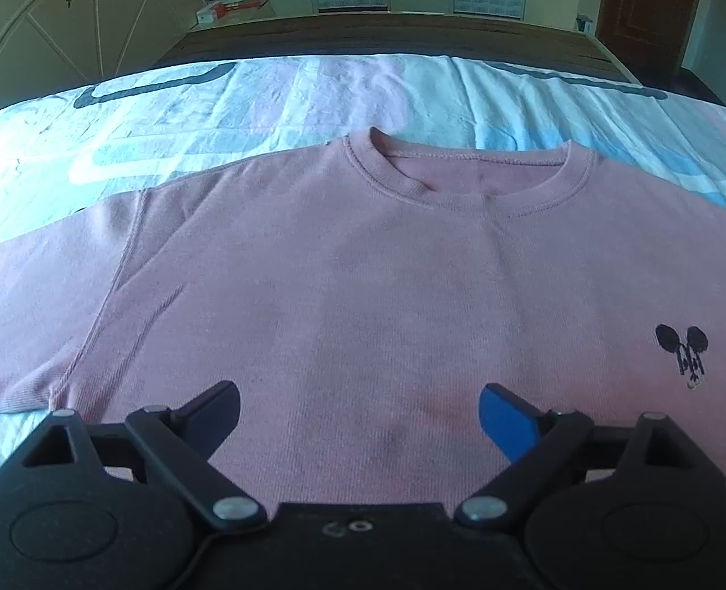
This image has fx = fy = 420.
- Euclidean distance the collar at (471, 175) to point (37, 227) (cm): 38.8
- depth reading for point (628, 379) (cm): 19.6
- lens-to-point (513, 241) distance (cm): 25.8
- the shirt at (372, 300) camera depth (cm): 23.7
- the collar at (471, 175) z-depth (cm): 29.5
- point-to-point distance point (134, 153)–the shirt at (372, 300) (cm): 29.4
- point (37, 227) distance from lens (cm): 30.7
